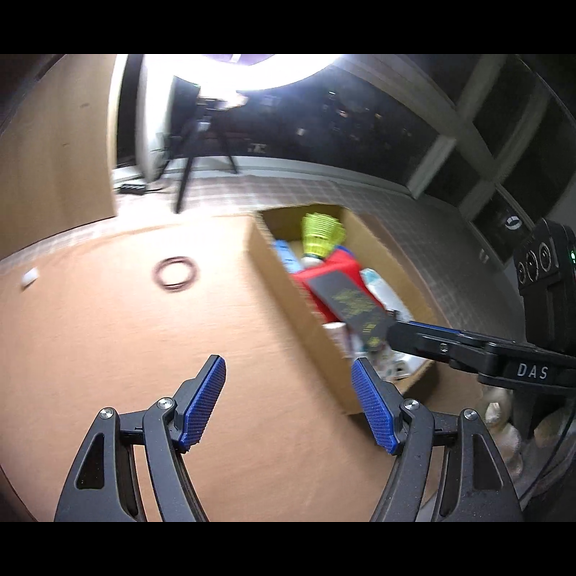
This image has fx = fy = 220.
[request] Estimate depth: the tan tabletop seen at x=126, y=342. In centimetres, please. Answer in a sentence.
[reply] Its depth is about 18.5 cm.
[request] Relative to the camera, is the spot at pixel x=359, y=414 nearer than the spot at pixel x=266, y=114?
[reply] yep
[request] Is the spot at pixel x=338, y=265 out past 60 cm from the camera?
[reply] nope
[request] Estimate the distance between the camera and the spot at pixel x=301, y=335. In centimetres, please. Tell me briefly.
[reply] 23.8 cm, roughly.
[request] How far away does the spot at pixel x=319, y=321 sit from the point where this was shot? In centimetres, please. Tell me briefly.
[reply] About 19.6 cm.
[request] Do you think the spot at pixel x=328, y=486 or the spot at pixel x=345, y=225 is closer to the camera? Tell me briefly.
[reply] The spot at pixel x=328, y=486, it seems.
